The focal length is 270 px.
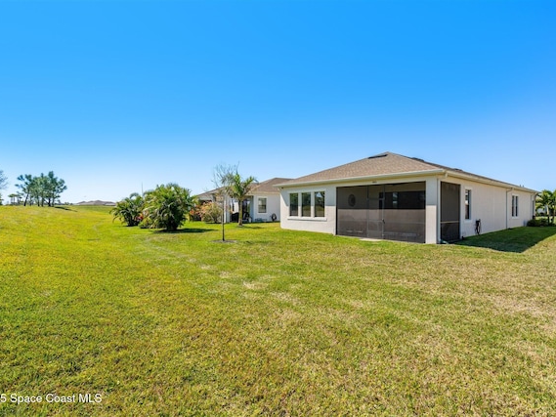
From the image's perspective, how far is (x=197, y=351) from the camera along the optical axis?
9.59 feet

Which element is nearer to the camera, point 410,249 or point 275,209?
point 410,249

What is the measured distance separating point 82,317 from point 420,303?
5.09m

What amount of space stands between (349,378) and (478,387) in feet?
3.71

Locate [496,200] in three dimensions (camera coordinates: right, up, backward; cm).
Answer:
(1275, 44, -1523)

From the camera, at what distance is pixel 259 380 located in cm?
246

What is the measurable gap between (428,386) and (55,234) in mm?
15733

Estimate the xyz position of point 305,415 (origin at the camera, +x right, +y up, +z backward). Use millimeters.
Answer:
(213, -1600, -2049)

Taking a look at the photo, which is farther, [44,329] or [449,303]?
[449,303]

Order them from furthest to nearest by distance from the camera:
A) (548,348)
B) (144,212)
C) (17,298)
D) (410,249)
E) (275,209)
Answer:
(275,209), (144,212), (410,249), (17,298), (548,348)

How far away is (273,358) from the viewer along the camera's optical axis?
2809mm

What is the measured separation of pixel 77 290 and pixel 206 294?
2259mm

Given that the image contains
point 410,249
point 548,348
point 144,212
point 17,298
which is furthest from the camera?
point 144,212

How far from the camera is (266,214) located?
990 inches

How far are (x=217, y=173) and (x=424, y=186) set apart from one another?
21.6 m

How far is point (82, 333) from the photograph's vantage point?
3.26 m

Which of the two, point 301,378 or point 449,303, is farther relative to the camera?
point 449,303

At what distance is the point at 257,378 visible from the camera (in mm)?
2484

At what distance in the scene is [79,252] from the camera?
8468 mm

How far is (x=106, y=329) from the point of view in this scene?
338 cm

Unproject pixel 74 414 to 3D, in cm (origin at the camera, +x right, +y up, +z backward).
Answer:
(-153, -156, -204)

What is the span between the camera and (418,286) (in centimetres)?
531

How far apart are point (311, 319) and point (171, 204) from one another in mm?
13428
